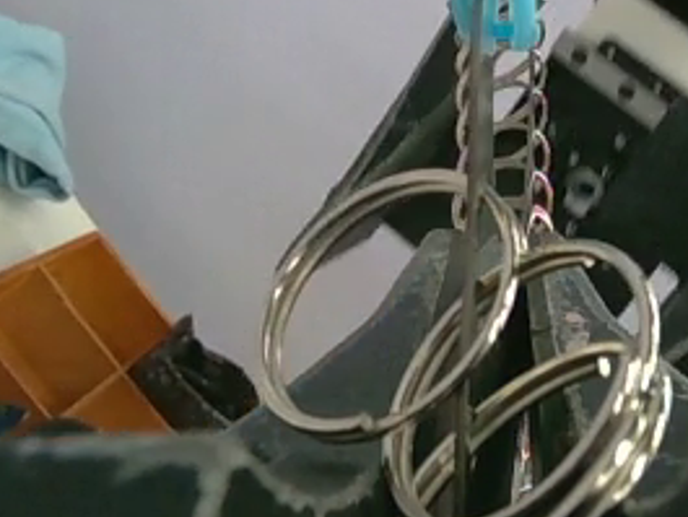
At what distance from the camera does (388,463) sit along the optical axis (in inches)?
2.94

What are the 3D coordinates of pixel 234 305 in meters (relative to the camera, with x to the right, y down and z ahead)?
(-0.089, 0.037, 0.893)

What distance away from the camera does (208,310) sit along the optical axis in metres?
0.90

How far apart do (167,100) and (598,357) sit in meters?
0.82

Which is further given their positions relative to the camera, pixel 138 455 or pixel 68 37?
pixel 68 37

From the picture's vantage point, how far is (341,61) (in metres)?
0.84

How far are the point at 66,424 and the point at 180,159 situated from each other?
0.39 metres

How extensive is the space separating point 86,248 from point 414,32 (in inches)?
11.93

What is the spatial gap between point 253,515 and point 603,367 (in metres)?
0.06

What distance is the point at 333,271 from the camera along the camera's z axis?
863 millimetres

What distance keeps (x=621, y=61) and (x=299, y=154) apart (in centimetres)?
55.2

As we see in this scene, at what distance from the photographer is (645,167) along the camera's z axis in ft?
1.04

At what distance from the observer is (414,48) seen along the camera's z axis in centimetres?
82.1

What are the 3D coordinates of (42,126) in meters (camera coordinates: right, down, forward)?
(-0.207, -0.094, 0.740)

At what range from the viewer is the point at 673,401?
0.09m

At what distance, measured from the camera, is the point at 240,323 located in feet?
2.93

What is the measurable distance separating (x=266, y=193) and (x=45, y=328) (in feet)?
0.85

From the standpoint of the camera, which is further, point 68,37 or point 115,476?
point 68,37

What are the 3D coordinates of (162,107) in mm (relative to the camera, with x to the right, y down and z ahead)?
(-152, -129, 883)

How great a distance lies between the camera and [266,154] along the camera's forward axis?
866mm
